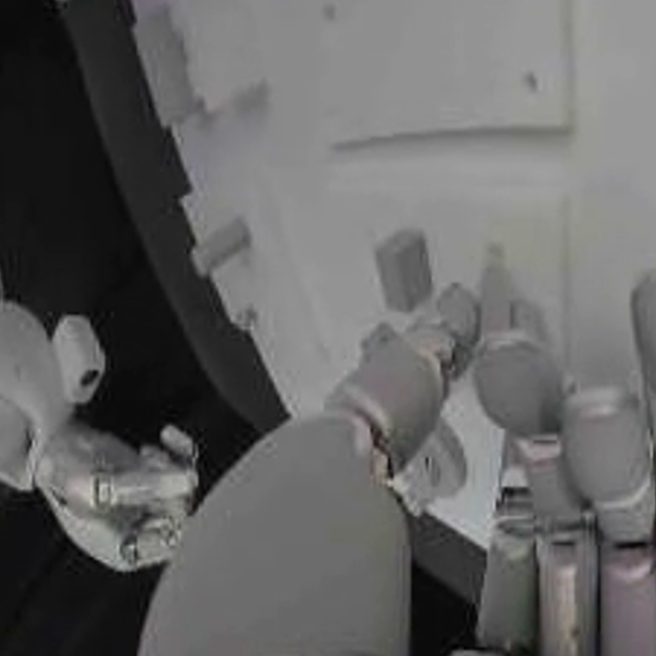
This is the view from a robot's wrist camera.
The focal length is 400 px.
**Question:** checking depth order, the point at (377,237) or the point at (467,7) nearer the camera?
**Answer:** Pretty sure it's the point at (467,7).

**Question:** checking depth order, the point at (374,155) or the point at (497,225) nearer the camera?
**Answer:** Pretty sure it's the point at (497,225).

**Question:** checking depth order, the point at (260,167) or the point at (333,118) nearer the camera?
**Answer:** Pretty sure it's the point at (333,118).

